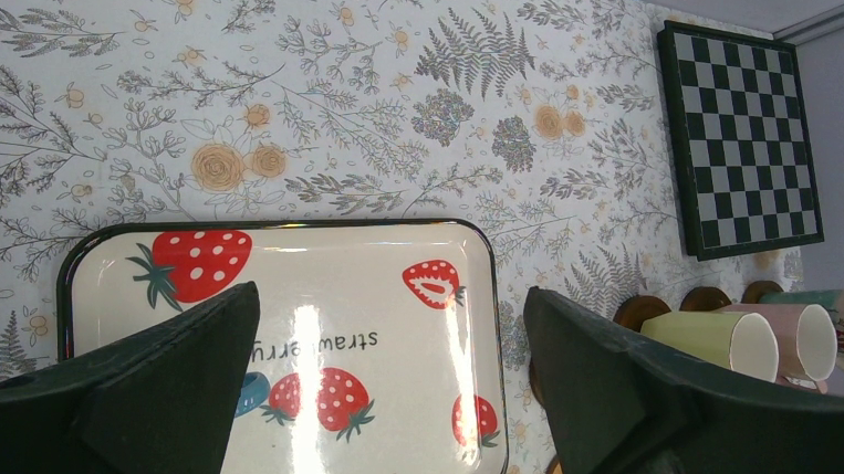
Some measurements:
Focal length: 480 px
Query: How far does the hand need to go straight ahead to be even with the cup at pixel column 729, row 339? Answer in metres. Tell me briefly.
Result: 0.137 metres from the fingertips.
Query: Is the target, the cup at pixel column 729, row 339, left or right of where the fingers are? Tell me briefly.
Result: Looks like right.
